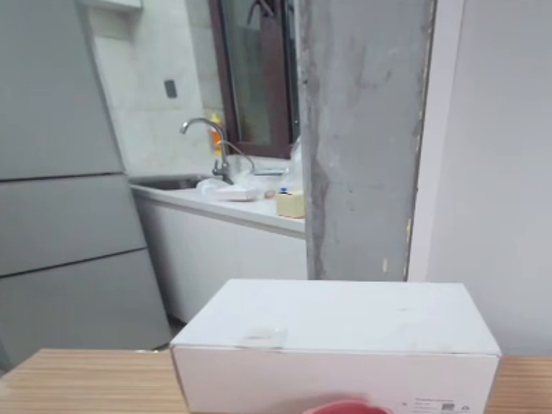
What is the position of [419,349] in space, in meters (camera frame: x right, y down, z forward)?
(0.144, 0.186, 0.396)

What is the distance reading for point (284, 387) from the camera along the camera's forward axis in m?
0.430

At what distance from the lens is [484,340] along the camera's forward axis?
0.397m

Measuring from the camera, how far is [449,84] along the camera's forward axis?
705 mm

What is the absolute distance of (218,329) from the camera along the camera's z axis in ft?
1.553

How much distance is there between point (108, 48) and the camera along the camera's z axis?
8.786 ft

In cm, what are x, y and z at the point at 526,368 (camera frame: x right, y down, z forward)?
(33.9, 28.2, 49.5)

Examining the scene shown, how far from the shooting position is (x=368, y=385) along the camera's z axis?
41.0cm

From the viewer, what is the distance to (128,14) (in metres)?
2.488

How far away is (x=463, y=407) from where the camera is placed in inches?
15.63

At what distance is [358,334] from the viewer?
439 mm
